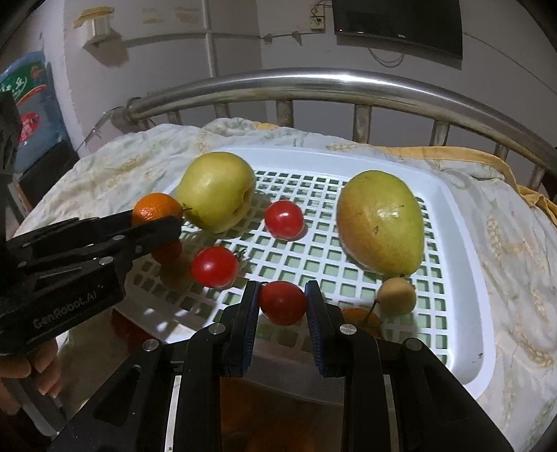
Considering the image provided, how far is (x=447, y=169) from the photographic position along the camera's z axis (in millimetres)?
270

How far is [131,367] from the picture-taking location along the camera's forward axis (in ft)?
0.160

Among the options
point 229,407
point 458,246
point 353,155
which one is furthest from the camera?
point 353,155

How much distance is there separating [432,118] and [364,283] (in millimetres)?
310

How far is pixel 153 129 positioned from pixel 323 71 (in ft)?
1.184

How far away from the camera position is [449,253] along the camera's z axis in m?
0.158

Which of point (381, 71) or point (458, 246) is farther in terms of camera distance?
point (381, 71)

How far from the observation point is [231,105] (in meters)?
0.394

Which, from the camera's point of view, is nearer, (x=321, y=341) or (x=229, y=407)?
(x=321, y=341)

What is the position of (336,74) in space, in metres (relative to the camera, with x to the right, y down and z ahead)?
(0.092, -0.241, 0.282)

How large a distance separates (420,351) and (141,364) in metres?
0.094

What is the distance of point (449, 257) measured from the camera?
0.155 m

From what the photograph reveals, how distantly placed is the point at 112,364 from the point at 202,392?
0.459ft

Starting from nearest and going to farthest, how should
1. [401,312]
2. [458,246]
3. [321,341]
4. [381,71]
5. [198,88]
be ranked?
[321,341], [401,312], [458,246], [198,88], [381,71]

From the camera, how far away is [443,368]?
4.5 cm

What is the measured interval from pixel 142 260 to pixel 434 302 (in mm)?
257

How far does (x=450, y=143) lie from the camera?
96.5cm

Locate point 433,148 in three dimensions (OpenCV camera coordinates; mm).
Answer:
(262, -133, 289)

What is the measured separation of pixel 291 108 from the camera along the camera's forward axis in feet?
1.174

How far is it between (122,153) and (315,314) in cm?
45.0

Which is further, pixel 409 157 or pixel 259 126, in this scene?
pixel 259 126

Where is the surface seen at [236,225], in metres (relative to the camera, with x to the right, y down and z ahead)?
(-0.040, 0.000, 0.207)

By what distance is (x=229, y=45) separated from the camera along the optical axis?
2.747 ft
